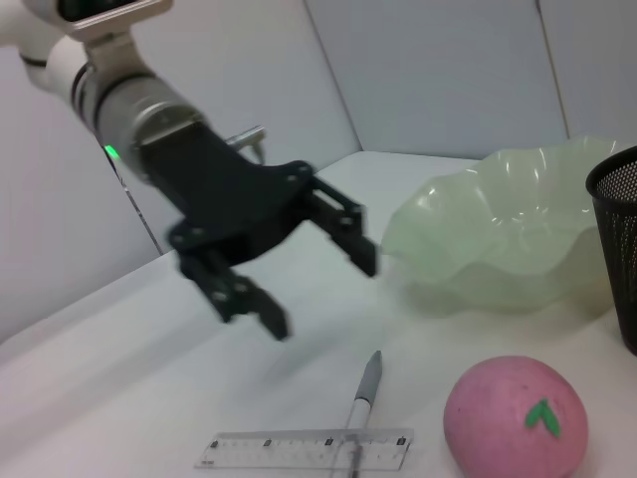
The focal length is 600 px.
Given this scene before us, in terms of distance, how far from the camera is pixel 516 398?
0.876 feet

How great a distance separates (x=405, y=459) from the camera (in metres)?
0.341

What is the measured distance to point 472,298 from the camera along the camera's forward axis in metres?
0.432

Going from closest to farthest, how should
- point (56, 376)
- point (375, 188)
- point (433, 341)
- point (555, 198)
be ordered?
point (433, 341) < point (555, 198) < point (56, 376) < point (375, 188)

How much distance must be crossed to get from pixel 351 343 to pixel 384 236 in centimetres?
8.8

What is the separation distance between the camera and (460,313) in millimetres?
451

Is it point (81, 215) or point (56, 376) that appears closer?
point (56, 376)

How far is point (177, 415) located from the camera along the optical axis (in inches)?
18.39

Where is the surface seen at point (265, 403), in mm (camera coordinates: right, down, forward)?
(-44, 118, 438)

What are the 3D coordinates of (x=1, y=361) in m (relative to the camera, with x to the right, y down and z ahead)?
(-0.380, 0.142, 0.714)

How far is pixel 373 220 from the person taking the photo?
679mm

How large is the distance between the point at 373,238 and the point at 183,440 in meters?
0.290

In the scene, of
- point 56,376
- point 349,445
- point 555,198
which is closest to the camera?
point 349,445

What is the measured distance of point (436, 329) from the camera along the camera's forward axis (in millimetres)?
444

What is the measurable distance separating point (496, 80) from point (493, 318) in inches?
12.57

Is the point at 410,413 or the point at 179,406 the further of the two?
the point at 179,406

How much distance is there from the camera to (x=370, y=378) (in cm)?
40.5

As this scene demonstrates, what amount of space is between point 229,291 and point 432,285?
0.168 m

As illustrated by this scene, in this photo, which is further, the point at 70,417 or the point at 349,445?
the point at 70,417

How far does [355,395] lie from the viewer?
15.47 inches

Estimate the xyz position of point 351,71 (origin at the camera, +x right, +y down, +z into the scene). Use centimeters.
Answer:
(3.8, -24.4, 86.8)

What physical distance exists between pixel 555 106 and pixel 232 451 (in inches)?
17.47

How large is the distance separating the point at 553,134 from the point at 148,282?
51.2cm
